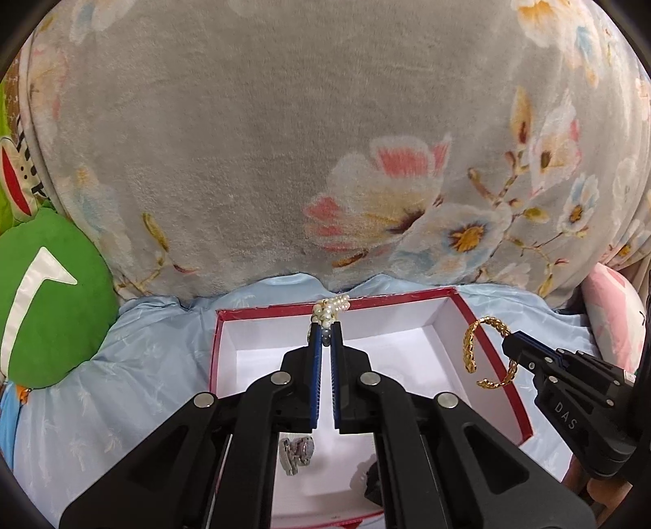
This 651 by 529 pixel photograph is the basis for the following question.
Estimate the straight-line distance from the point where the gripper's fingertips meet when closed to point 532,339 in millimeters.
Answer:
165

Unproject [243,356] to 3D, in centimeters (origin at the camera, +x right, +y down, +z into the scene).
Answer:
(-11.6, 13.1, 32.5)

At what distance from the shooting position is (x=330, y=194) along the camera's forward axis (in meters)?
0.290

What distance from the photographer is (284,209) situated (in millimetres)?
303

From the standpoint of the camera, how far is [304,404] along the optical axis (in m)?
0.070

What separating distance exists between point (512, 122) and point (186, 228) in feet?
1.519

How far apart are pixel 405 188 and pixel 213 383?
309 millimetres

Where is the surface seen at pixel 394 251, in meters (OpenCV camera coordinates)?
(0.106, -0.020, 0.379)

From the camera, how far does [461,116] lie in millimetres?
218

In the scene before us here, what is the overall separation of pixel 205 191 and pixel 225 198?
0.027 meters

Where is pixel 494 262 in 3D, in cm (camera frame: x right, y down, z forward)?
(34.4, -0.3, 42.6)

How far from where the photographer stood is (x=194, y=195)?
27.0 cm

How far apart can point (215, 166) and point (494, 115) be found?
34.4 cm

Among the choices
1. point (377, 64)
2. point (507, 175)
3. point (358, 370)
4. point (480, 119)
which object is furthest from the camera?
point (507, 175)

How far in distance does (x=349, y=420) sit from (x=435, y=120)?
28.2 cm

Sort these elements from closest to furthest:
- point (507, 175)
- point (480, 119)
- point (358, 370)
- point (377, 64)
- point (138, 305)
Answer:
point (358, 370), point (377, 64), point (480, 119), point (507, 175), point (138, 305)

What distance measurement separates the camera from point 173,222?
0.291 m

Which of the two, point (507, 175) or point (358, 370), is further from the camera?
point (507, 175)

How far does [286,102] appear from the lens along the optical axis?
20.6cm

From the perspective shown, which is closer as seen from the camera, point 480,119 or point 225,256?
point 480,119

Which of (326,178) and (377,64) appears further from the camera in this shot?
(326,178)

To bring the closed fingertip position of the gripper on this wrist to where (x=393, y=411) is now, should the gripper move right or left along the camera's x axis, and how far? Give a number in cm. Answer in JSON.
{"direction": "right", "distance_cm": 2.0}

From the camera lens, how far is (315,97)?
20.4cm

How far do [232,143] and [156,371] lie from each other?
1.044ft

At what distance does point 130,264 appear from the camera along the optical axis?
1.098ft

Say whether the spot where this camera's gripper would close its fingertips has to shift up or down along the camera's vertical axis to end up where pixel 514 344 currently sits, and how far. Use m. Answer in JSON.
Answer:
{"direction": "down", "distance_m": 0.027}

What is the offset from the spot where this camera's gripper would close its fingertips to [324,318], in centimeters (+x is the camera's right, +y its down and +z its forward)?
(-0.1, -0.5, 0.4)
